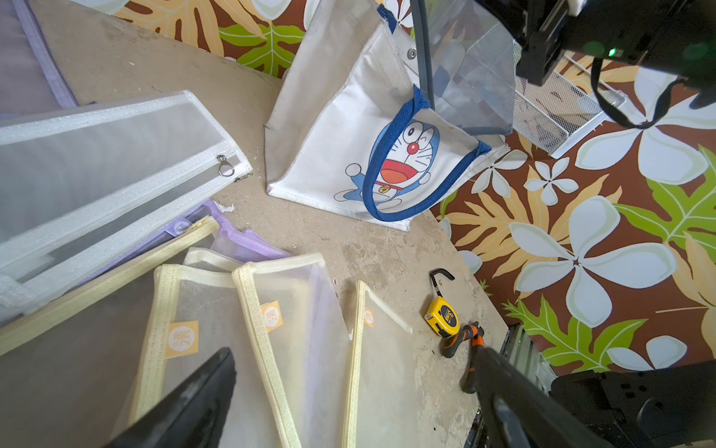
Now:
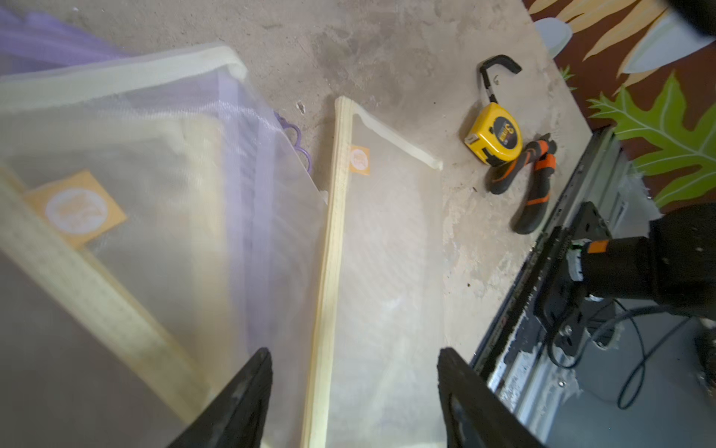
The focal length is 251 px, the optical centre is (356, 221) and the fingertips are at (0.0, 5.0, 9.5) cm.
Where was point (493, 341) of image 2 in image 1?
out of view
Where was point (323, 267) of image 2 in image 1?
[350, 379]
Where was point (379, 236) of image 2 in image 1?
[377, 371]
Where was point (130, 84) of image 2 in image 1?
[287, 266]
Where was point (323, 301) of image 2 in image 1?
[350, 405]
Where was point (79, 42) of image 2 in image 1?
[268, 245]
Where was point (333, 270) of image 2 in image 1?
[356, 384]
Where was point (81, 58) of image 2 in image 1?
[270, 252]
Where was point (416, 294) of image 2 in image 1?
[398, 425]
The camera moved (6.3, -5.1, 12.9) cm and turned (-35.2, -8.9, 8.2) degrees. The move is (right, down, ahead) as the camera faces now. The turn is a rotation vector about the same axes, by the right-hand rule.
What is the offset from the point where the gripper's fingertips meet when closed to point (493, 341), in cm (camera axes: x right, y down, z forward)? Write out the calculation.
Match in image 1: out of view, so can't triangulate
Depth ≈ 24.2 cm
Right of the camera ≈ 13.3 cm
Down from the camera ≈ 10.8 cm
From the fingertips = (right, down, depth) − fingertips = (13.3, 10.8, 24.2) − (0.0, 5.0, 9.5) = (13.3, 5.8, 14.7) cm
Between the fingers? no
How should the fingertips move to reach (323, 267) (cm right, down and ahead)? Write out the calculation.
Match in image 1: (350, 379)
Lens distortion: small
Corrected for the turn = (350, 379) rotated by (35.2, 8.9, -8.2) degrees = (397, 205)
Shift in x = 397 − 323 = 74 px
Pixels from centre = 397 − 356 = 41 px
Depth = (focal length × move right − pixels from centre × move ahead) / shift = (251 × 6.3 − 41 × 12.9) / 74 = (1581.3 − 528.9) / 74 = 1052.4 / 74 = 14.2 cm
Right of the camera ≈ -1.9 cm
Down from the camera ≈ 2.4 cm
From the fingertips = (right, down, depth) − fingertips = (-1.9, 2.4, 14.2) − (0.0, 5.0, 9.5) = (-1.9, -2.6, 4.7) cm
Between the fingers? no
